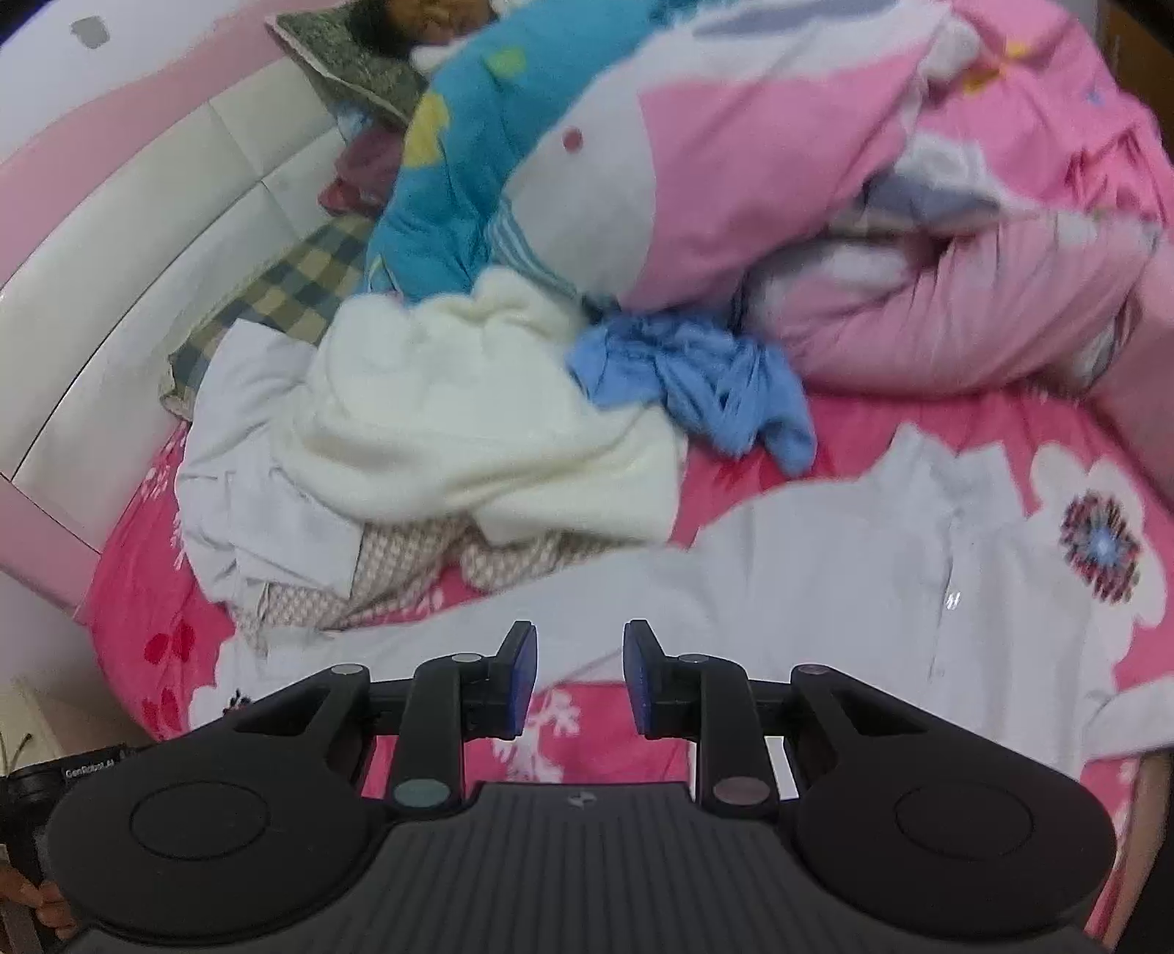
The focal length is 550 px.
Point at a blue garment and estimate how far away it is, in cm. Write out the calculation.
Location: (727, 389)
Endpoints: (582, 334), (811, 421)
Size in the image = √((811 - 582)² + (421 - 334)²) = 245 px
Actual size ≈ 23.6 cm
Distance = focal length · actual size / size in the image = 550 · 23.6 / 245 = 53.0 cm
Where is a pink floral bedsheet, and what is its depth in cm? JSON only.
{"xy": [156, 630], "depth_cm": 51.3}
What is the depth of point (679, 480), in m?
0.503
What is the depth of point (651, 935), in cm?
3.7
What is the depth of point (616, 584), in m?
0.457
